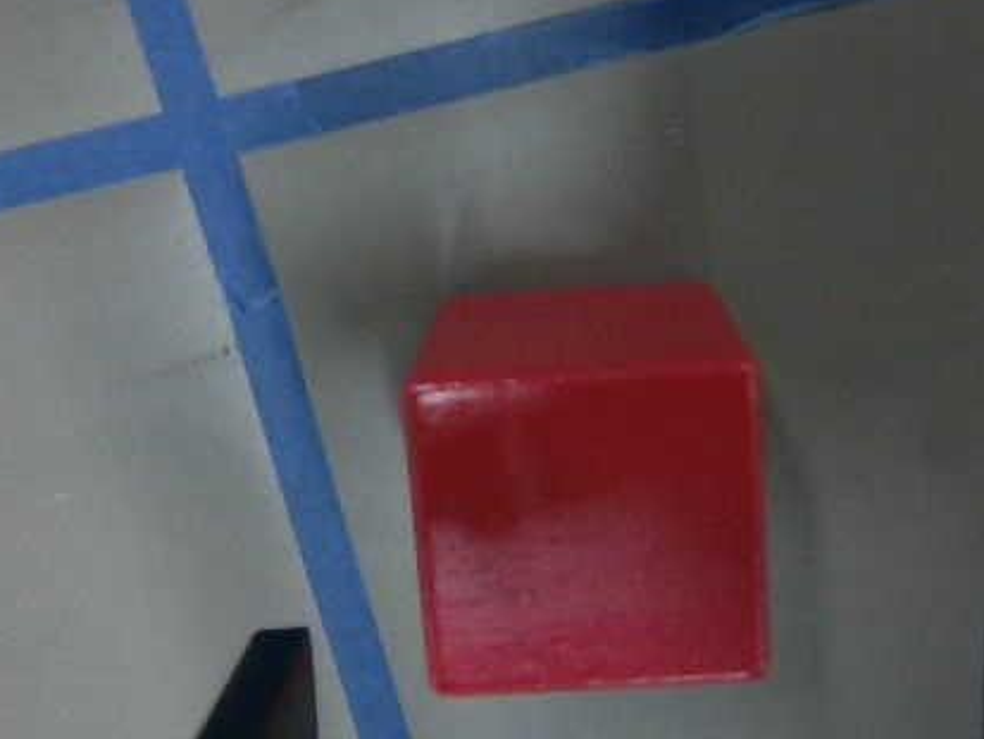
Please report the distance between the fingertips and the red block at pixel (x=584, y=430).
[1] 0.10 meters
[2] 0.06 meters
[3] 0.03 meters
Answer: 3
